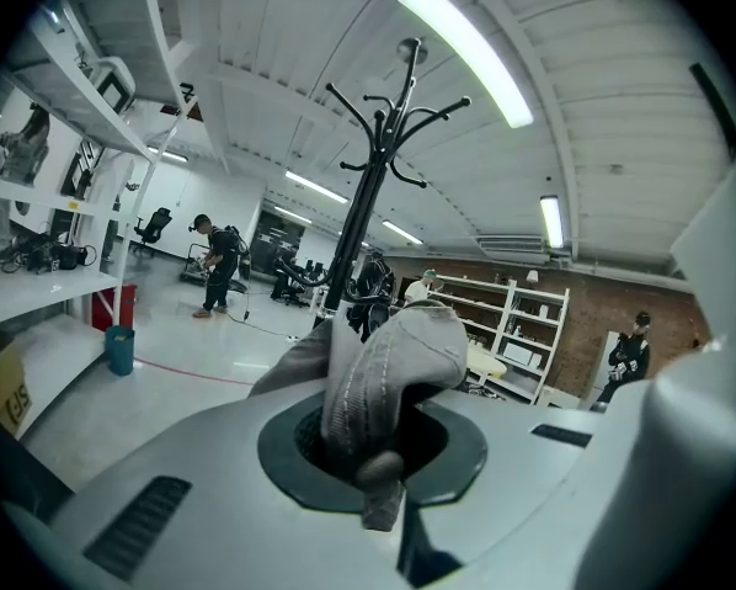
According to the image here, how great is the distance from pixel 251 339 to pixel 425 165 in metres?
3.159

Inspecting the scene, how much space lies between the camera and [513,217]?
236.8 cm

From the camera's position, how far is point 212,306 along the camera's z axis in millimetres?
2157

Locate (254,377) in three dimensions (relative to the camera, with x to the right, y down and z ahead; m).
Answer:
(-0.970, 0.723, 1.374)

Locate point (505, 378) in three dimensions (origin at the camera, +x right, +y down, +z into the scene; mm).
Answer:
(2565, 1592, 2892)

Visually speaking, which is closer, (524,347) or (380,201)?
(524,347)

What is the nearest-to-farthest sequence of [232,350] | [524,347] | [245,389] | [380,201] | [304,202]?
[245,389]
[232,350]
[524,347]
[380,201]
[304,202]

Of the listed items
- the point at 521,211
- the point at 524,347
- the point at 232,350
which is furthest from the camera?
the point at 524,347

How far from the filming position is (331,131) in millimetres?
1667

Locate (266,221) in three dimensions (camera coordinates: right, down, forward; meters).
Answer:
(-2.572, -1.860, 4.103)

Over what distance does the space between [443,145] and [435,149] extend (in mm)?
129

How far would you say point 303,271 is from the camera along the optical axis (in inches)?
176.58

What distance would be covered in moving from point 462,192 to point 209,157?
17.217ft

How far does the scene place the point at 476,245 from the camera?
146.81 inches

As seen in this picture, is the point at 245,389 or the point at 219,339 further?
the point at 219,339

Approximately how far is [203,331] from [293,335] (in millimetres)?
1216

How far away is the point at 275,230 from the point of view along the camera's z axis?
4227 millimetres

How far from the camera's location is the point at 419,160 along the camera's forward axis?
206.6 cm

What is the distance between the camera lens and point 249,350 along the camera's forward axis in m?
1.739

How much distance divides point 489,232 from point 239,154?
515.7 centimetres

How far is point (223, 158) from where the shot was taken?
8.173 ft

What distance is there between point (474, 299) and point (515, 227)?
5.516 ft
